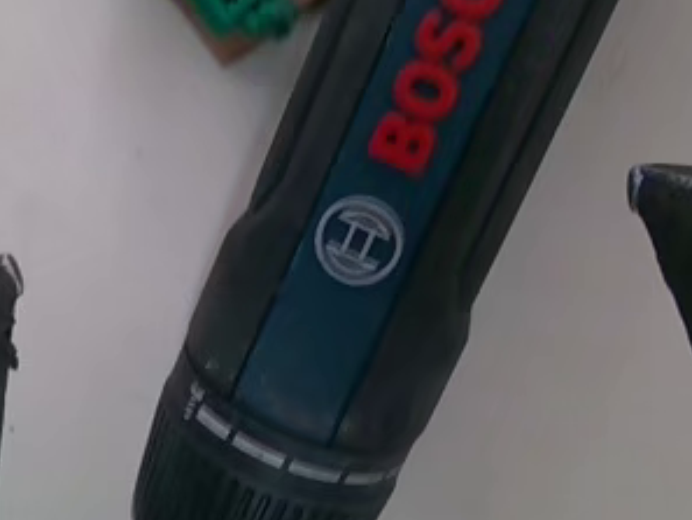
Query: How far back from the lens is the spot at x=264, y=80? (Unit: centimeters) Number only.
Result: 14.1
Query: Checking: how far is the spot at x=229, y=346 from my camera right now? (Unit: centimeters) Number only.
Result: 11.9
Query: Distance, the spot at x=236, y=511 to the spot at x=413, y=136? (Unit: centimeters) Number only.
Result: 5.5
Query: Estimate the distance between the camera and the spot at x=383, y=173. (Unit: centimeters) Number only.
Result: 11.3
